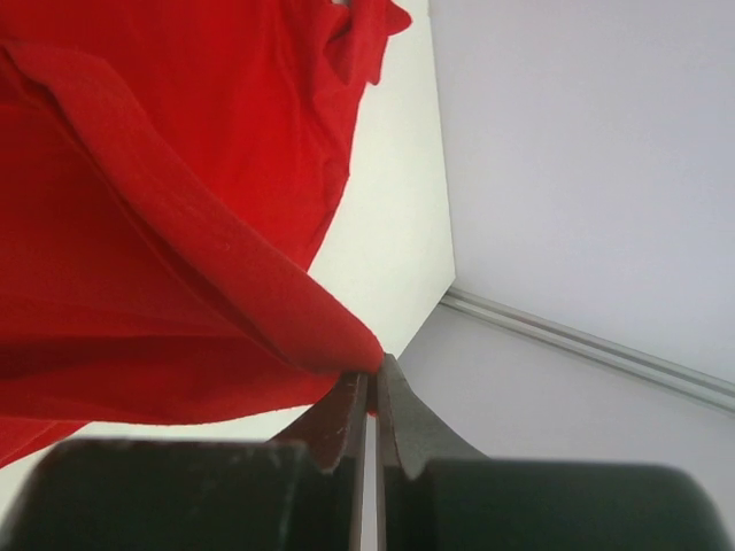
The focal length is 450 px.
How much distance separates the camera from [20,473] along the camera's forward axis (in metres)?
0.255

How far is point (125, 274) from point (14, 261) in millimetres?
46

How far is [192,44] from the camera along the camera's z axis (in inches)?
10.34

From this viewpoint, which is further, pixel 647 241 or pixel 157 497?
pixel 647 241

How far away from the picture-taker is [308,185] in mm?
374

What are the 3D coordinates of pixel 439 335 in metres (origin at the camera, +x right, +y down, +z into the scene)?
(0.110, 0.084, 0.703)

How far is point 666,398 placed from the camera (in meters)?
0.570

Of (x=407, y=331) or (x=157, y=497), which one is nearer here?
(x=157, y=497)

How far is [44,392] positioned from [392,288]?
1.285 ft

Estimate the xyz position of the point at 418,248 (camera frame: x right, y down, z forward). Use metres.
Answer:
(0.064, -0.043, 0.582)

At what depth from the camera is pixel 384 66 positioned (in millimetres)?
413

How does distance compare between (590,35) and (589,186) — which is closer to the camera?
(590,35)

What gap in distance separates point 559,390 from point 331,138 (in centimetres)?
46.0

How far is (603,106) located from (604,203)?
4.29 inches

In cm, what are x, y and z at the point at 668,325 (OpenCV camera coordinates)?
(36.2, 5.3, 53.6)

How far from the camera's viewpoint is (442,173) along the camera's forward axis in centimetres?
57.4

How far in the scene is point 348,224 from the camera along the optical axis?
17.48 inches

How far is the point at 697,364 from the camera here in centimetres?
54.7

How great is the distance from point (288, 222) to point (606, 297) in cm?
42.2

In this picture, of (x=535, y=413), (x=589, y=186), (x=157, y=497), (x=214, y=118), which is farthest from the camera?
(x=535, y=413)

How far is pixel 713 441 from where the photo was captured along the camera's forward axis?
528 mm

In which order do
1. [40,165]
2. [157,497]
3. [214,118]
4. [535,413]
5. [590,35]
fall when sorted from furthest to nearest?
[535,413], [590,35], [214,118], [40,165], [157,497]

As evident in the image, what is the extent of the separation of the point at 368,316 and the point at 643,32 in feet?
1.220
